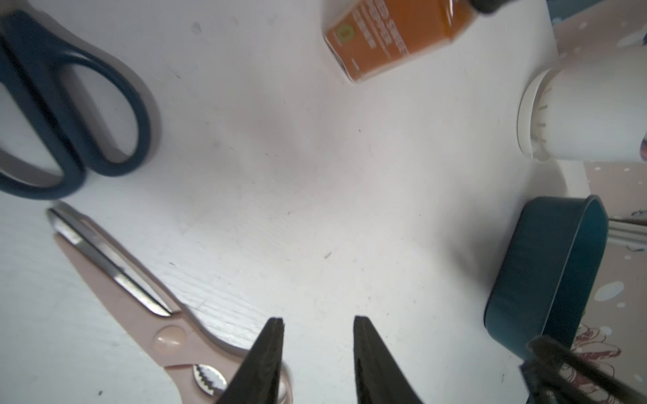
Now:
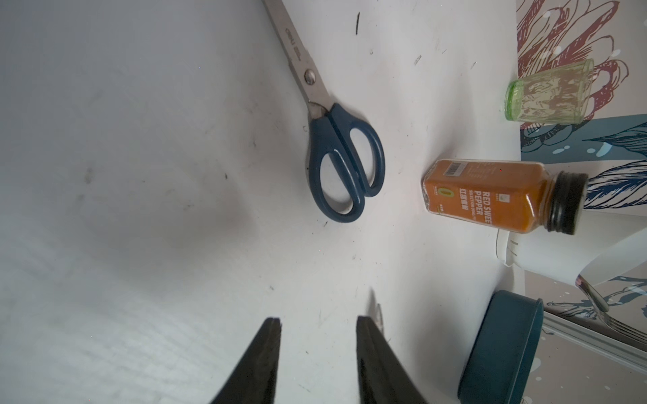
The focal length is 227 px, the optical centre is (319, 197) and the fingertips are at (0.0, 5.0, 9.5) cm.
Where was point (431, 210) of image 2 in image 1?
[352, 78]
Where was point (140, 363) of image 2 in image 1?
out of view
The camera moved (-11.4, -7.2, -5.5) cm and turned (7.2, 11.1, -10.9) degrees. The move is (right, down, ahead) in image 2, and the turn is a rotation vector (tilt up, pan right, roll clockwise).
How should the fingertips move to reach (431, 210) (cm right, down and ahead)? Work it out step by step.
Match in image 1: (352, 78)
Lens distortion: small
With the camera's turn undone = (352, 78) rotated by (-7.2, -11.1, 10.9) degrees = (325, 117)
Disparity in x = 325 - 431 = -106 px
Pixels from centre = 325 - 319 = 6 px
Depth = (focal length × move right - pixels from centre × move ahead) / disparity = (227 × (-11.4) - 6 × (-5.5)) / (-106) = (-2587.8 - (-33)) / (-106) = -2554.8 / (-106) = 24.1 cm
Right of the camera ≈ 11.9 cm
Down from the camera ≈ 1.2 cm
From the fingertips = (right, down, depth) - fingertips = (11.9, 1.2, 24.1) - (0.0, 5.0, 9.5) = (11.9, -3.8, 14.6) cm
Is that point where the fingertips would close? no
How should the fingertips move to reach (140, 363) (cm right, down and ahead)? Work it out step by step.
Match in image 1: out of view, so can't triangulate
Depth ≈ 10.3 cm
Right of the camera ≈ -8.2 cm
Down from the camera ≈ 7.1 cm
From the fingertips = (right, down, depth) - fingertips = (-8.2, 7.1, 10.3) - (0.0, 5.0, 9.5) = (-8.2, 2.1, 0.8) cm
Is that point where the fingertips would close? no
